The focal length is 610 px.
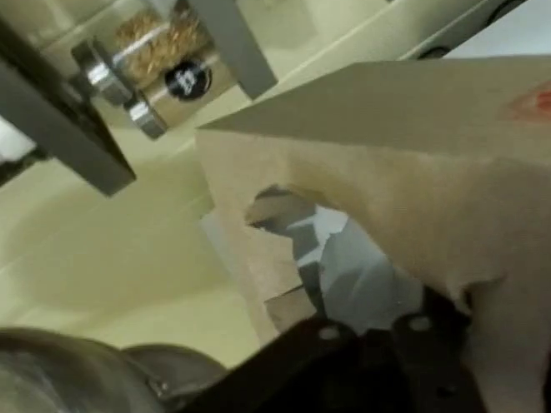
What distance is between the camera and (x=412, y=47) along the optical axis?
665 mm

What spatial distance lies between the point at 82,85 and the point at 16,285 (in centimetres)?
25.1

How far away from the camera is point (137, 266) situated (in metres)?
0.68

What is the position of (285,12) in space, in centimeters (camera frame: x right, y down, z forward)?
(1.0, -17.3, 55.4)

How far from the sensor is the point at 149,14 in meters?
0.42

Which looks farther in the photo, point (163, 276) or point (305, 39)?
point (163, 276)

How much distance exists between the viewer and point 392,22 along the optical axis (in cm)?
62.6

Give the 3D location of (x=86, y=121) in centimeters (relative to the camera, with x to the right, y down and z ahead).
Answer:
(-13.6, -6.1, 46.1)

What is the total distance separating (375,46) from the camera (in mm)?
639

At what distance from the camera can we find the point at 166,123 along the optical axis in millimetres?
471

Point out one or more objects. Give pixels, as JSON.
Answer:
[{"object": "box", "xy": [427, 113]}]

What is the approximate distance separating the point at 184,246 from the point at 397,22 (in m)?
0.33

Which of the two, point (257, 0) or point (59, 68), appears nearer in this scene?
point (59, 68)

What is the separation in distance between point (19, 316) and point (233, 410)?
0.61 metres

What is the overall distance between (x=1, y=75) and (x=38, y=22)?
4.13 inches

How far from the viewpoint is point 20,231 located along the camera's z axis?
575 millimetres

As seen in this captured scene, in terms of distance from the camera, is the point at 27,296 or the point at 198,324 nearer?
the point at 27,296

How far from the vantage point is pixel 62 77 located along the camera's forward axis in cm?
47.8
